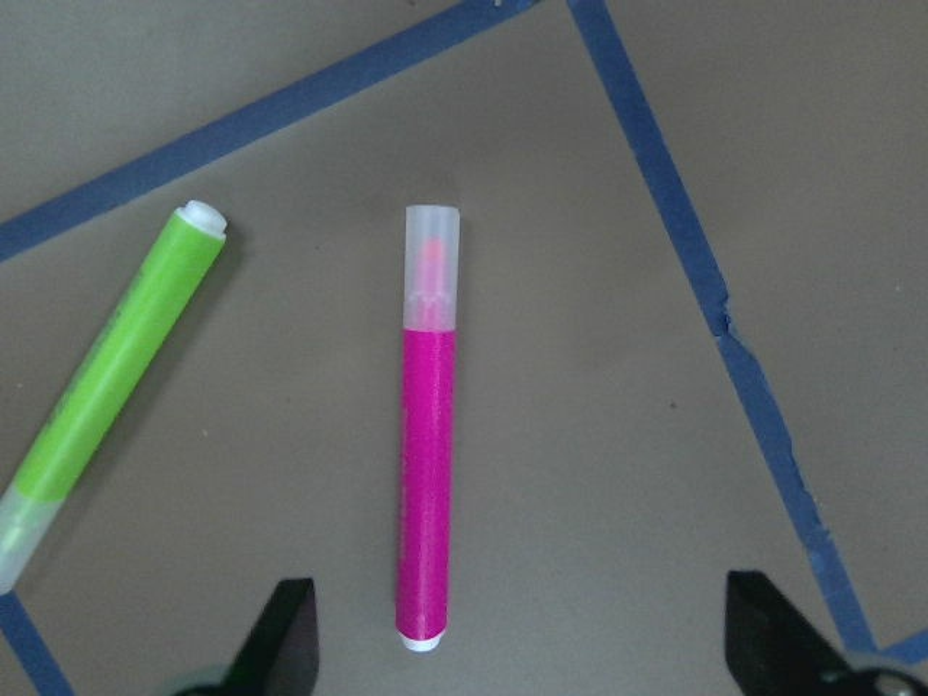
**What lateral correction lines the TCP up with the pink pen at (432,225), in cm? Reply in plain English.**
The off-center distance of the pink pen at (432,225) from the gripper centerline is 2.2 cm left.

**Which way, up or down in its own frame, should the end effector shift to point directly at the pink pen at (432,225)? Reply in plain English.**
In gripper coordinates, pointing straight at the pink pen at (432,225) requires the gripper to move up.

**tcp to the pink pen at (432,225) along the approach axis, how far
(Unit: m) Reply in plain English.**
Counting only the direction the gripper points, the pink pen at (432,225) is ahead of the jaw tips by 0.040 m.

